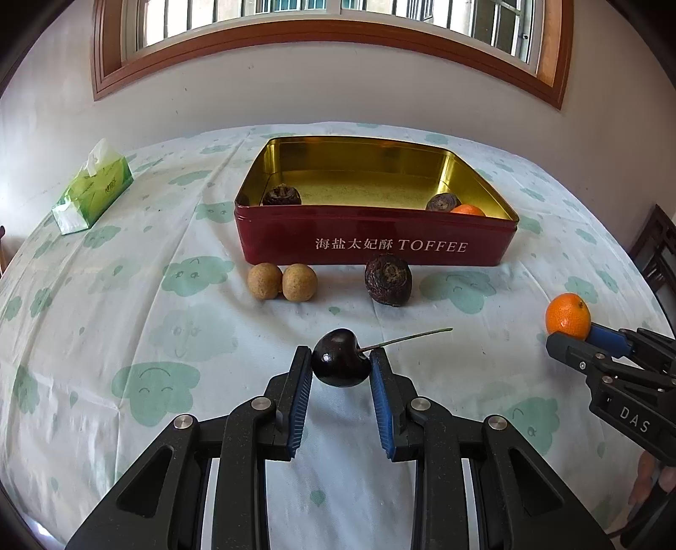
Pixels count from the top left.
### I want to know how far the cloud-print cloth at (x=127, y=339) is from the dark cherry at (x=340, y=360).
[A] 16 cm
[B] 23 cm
[A]

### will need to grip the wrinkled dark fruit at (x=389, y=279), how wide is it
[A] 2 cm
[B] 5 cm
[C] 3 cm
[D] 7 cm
[C]

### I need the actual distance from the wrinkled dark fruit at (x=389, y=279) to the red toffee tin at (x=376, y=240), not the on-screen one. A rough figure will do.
3 cm.

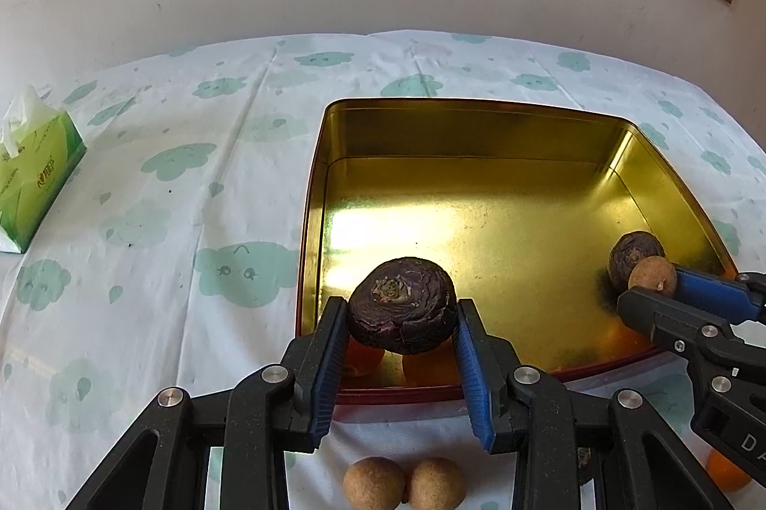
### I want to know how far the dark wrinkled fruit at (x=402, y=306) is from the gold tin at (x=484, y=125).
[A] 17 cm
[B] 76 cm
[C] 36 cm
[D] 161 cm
[A]

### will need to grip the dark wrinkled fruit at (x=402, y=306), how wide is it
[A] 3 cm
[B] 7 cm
[A]

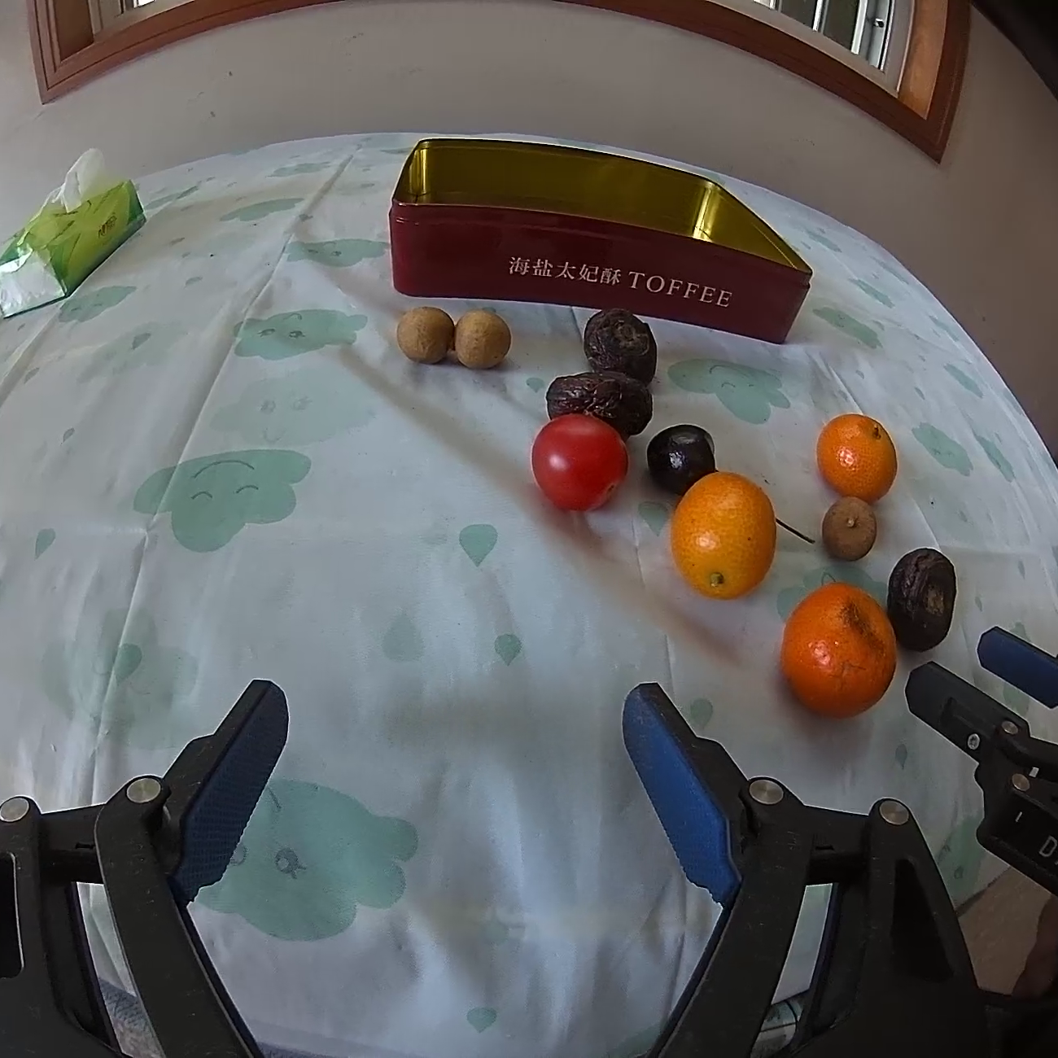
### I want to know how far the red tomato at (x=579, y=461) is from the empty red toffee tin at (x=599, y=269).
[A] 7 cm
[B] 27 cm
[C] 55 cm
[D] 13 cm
[D]

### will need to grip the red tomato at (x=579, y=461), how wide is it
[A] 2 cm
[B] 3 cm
[B]

